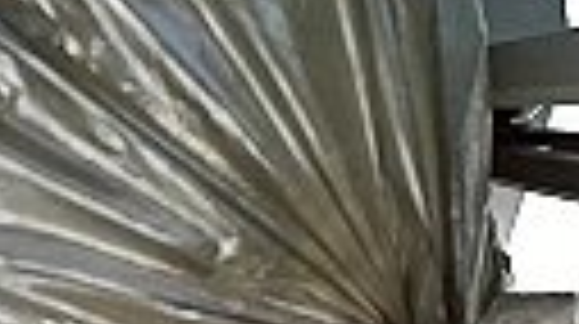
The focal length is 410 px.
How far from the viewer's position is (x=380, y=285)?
12.7cm

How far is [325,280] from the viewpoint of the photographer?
0.128 metres

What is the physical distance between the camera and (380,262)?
12.8cm

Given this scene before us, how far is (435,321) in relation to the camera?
0.126 metres

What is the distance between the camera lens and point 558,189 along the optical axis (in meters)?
0.203

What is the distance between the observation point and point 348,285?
0.128 m
